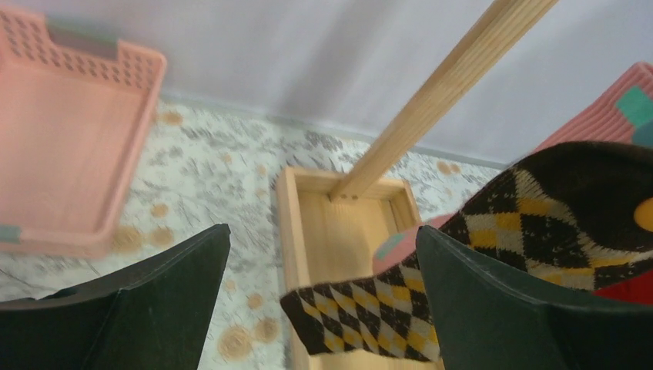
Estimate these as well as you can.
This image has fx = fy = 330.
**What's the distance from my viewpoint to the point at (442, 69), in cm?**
The point at (442, 69) sits about 36.3 cm away.

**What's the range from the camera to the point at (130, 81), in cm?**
49.0 cm, roughly.

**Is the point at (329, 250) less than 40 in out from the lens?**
yes

